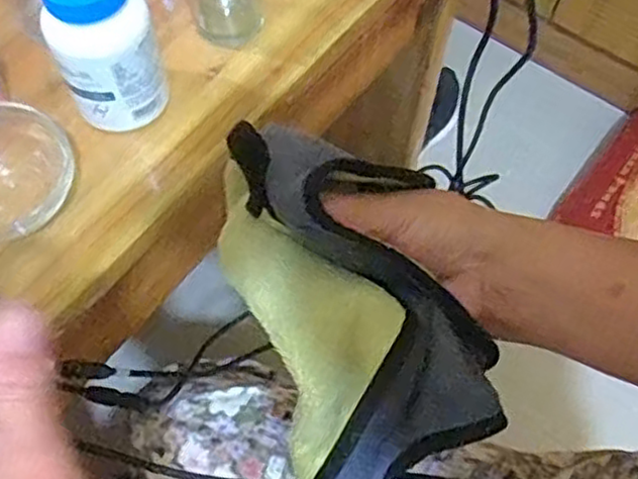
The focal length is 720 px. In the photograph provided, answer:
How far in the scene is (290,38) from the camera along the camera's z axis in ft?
1.638

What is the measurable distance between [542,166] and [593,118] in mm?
131

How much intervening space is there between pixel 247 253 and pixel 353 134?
710 millimetres

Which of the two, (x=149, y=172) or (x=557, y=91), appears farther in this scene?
(x=557, y=91)

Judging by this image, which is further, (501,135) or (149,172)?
(501,135)

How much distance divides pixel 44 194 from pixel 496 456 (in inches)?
13.58

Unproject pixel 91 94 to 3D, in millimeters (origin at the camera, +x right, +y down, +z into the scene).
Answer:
(-137, -87, 433)

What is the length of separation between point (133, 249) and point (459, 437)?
0.247 meters

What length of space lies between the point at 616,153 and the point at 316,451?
111.7cm

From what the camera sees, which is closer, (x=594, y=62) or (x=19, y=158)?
(x=19, y=158)

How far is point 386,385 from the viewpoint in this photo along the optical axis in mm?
321

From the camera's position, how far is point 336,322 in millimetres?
293

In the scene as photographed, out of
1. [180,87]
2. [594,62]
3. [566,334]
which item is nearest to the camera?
[566,334]

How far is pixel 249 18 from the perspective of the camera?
503 millimetres

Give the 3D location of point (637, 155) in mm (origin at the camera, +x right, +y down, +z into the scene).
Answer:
(519, -137, 1157)

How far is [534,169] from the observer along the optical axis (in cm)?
142.7

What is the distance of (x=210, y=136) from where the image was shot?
473mm

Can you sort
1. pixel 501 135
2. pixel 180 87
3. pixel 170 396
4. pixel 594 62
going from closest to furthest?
1. pixel 180 87
2. pixel 170 396
3. pixel 594 62
4. pixel 501 135

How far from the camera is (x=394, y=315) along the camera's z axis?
0.302 meters

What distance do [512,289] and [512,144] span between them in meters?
1.129

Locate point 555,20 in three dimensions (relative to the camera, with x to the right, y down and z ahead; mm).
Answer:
(418, -386, 1249)

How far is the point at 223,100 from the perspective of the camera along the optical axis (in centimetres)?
48.1

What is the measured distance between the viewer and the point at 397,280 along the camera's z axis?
31.0 cm
